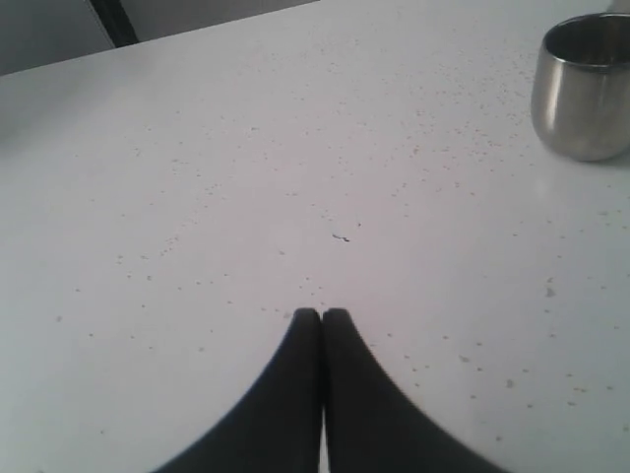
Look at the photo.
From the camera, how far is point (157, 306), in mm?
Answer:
Close to 326 mm.
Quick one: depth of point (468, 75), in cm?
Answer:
It's 44.2 cm away.
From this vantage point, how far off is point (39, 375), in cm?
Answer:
About 30.8 cm from the camera.
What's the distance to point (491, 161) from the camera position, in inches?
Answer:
That's 13.9 in.
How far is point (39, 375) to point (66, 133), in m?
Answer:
Just about 0.327 m.
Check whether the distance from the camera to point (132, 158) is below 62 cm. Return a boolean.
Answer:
true
